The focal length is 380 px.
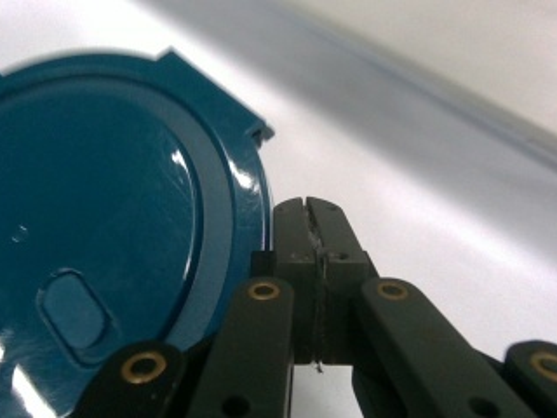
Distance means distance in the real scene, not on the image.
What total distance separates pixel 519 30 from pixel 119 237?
0.689ft

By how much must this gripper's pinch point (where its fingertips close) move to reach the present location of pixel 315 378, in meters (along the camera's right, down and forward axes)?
(0.008, 0.060, 0.040)

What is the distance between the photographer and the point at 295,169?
18.9cm

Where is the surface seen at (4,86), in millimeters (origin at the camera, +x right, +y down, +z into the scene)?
(-98, -44, 133)

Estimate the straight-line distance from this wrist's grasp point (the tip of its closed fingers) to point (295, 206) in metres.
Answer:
0.011

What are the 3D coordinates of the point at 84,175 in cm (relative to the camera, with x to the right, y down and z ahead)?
(-6.2, -1.1, 12.0)

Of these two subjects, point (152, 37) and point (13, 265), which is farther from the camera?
point (152, 37)

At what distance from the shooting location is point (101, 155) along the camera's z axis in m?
0.121

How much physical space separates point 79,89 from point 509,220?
0.596ft

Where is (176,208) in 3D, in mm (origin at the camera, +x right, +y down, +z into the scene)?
(-30, 0, 111)

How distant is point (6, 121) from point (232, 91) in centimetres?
11.2

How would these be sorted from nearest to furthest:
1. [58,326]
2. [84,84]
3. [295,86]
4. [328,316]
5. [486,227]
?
[328,316] → [58,326] → [84,84] → [486,227] → [295,86]

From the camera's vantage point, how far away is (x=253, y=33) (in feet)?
0.738

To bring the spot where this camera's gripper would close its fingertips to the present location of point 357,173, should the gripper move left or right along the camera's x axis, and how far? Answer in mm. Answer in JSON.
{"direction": "right", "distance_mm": 31}

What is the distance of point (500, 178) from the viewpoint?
0.174m

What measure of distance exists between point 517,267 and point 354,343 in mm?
119

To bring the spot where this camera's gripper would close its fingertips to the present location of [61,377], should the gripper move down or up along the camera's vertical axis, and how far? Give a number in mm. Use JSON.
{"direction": "down", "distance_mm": 34}

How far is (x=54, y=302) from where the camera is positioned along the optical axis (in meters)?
0.103

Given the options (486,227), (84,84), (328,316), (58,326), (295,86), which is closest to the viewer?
(328,316)

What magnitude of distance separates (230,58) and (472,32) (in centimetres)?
13.0

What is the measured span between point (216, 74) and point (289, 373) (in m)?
0.193

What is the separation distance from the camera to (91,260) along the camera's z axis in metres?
0.108

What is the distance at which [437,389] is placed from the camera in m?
0.049

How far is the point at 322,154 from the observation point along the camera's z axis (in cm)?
19.0

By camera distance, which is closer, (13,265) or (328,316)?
(328,316)

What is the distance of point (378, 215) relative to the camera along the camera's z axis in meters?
0.175

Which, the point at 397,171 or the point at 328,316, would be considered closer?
the point at 328,316
